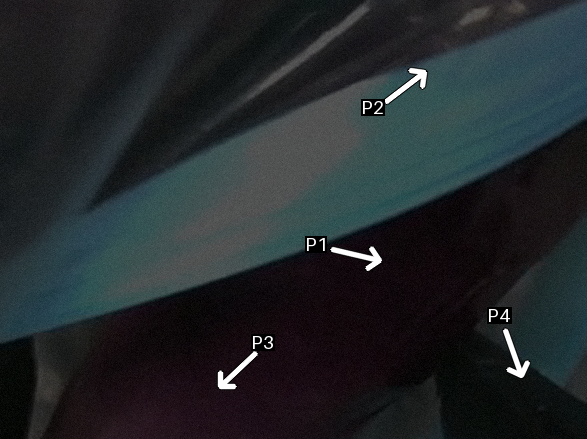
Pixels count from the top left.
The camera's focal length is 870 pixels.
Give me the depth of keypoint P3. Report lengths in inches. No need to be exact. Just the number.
5
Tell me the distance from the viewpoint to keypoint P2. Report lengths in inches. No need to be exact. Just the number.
4
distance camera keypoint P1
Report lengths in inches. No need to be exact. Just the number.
5
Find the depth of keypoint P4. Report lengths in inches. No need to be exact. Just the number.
5
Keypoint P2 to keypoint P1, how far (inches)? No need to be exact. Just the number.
1
